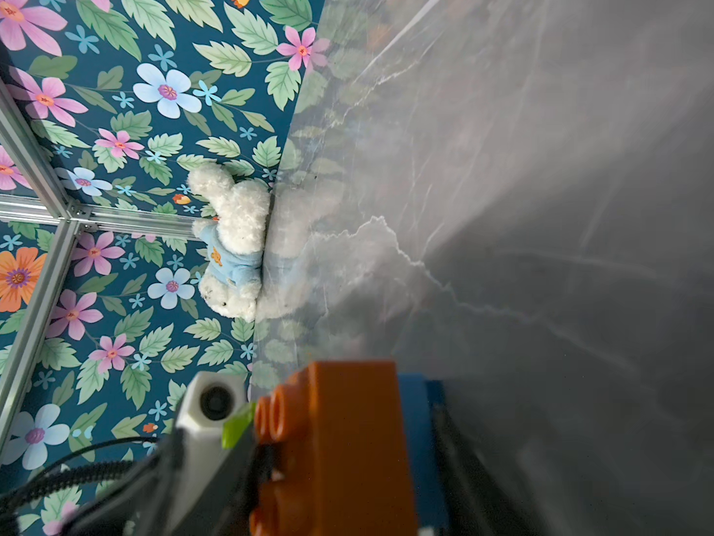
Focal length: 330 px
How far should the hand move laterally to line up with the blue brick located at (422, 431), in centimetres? Right: 2 centimetres
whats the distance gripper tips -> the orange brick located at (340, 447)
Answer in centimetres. 3 centimetres
